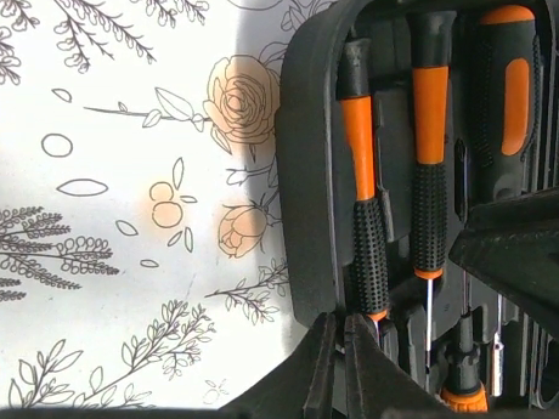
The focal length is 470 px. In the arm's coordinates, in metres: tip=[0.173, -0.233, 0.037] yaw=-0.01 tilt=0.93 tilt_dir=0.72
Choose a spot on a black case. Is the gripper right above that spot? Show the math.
Black case: pixel (312, 149)
Where the gripper would land: (277, 298)
Gap right in the picture ≈ -0.006 m, ignoring height (the point only appears right of the landing spot because of the viewpoint)
Gap up in the picture ≈ 0.053 m
Picture right, in the arm's axes = (cos(yaw), sin(yaw)) = (cos(-0.01), sin(-0.01)) = (1.000, -0.010)
Picture up, in the arm's axes = (-sin(yaw), cos(yaw)) = (0.010, 1.000)
Move = gap right × picture right + gap up × picture up = -0.006 × (1.000, -0.010) + 0.053 × (0.010, 1.000) = (-0.005, 0.053) m
New position = tip + move = (0.173, -0.233) + (-0.005, 0.053) = (0.168, -0.180) m
Distance to move = √((-0.005)² + 0.053²) = 0.053 m
Lined up (within 0.02 m)? 0.053 ≥ 0.02, so no
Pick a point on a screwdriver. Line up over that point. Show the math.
Screwdriver: pixel (368, 267)
Where the gripper would land: (277, 298)
Gap right in the picture ≈ 0.018 m
Gap up in the picture ≈ 0.013 m
Picture right, in the arm's axes = (cos(yaw), sin(yaw)) = (cos(-0.01), sin(-0.01)) = (1.000, -0.010)
Picture up, in the arm's axes = (-sin(yaw), cos(yaw)) = (0.010, 1.000)
Move = gap right × picture right + gap up × picture up = 0.018 × (1.000, -0.010) + 0.013 × (0.010, 1.000) = (0.018, 0.013) m
New position = tip + move = (0.173, -0.233) + (0.018, 0.013) = (0.191, -0.220) m
Distance to move = √(0.018² + 0.013²) = 0.022 m
Lined up before moving (within 0.02 m)? 0.022 ≥ 0.02, so no
